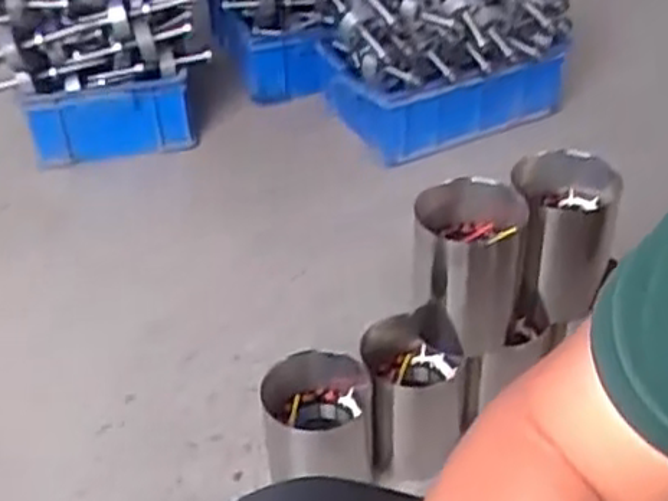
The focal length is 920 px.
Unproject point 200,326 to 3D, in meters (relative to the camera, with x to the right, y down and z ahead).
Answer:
(-0.210, 0.119, 1.457)

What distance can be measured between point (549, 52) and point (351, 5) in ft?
1.290

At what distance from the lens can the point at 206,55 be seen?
1593 mm

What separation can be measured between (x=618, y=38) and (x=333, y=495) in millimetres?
1339

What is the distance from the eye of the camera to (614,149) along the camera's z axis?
66.81 inches

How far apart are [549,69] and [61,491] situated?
3.538ft

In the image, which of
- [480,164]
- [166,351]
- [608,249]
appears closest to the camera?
[608,249]

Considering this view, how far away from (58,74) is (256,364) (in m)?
0.655

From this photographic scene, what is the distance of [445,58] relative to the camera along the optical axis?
1.521 m

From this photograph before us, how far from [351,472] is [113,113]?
872 millimetres

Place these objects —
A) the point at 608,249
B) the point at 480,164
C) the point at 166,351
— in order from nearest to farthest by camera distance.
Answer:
the point at 608,249 → the point at 166,351 → the point at 480,164

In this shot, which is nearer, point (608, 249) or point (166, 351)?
point (608, 249)

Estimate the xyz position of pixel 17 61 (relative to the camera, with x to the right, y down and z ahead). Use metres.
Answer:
(-0.516, -0.309, 1.516)

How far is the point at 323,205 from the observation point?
1.543 metres

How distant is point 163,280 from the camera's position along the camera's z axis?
145.4 cm

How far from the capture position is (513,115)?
1657 millimetres

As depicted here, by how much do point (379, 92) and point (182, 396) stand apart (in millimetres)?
591

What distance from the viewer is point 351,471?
1002 mm

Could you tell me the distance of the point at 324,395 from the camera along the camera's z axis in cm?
106.0

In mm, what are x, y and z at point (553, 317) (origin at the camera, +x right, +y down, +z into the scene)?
(251, 77, 1049)

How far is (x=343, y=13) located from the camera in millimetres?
1442

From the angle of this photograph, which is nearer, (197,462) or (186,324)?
(197,462)

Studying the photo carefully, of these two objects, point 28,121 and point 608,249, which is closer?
point 608,249
